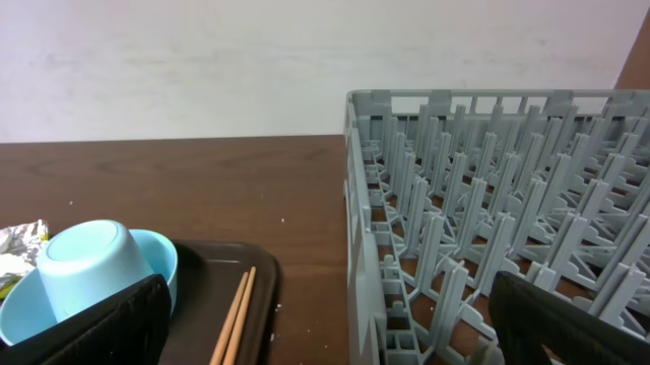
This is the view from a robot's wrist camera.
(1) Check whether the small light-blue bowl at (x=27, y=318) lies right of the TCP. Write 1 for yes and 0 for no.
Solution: 0
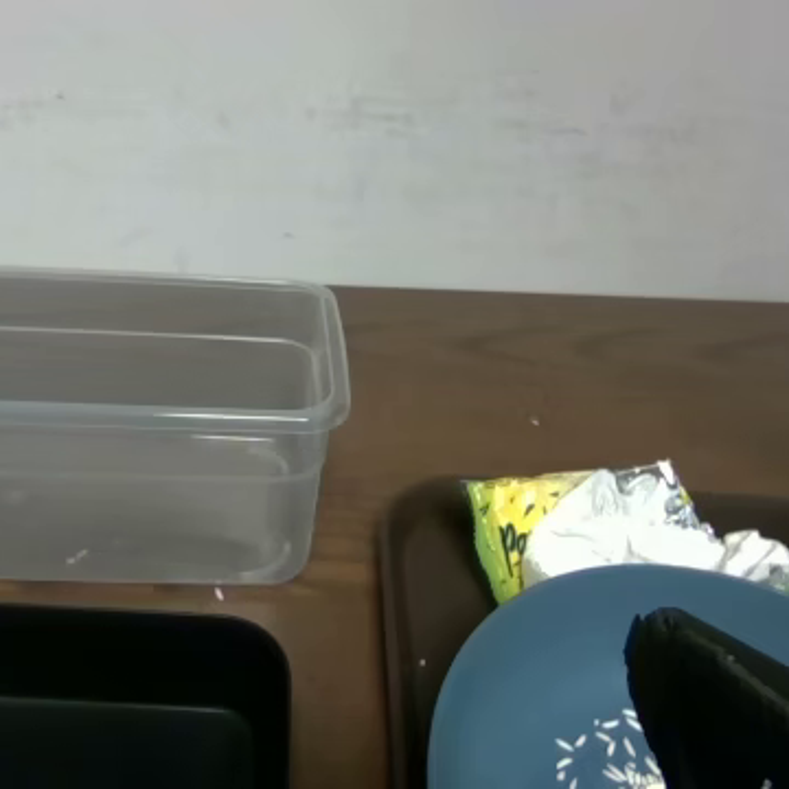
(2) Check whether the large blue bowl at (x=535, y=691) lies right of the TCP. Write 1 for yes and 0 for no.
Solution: 1
